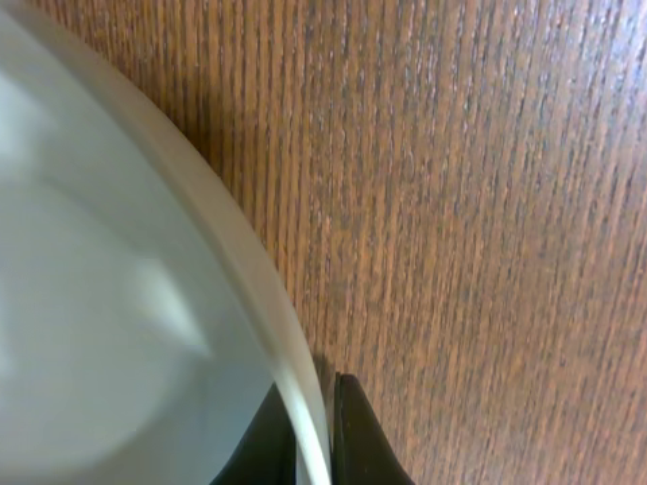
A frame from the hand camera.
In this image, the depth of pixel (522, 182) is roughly 8.4cm.
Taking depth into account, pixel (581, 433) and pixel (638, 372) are 1.8cm apart.
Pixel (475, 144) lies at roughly 8.3cm from the camera.
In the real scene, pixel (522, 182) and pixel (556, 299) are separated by 2.5cm, point to point.
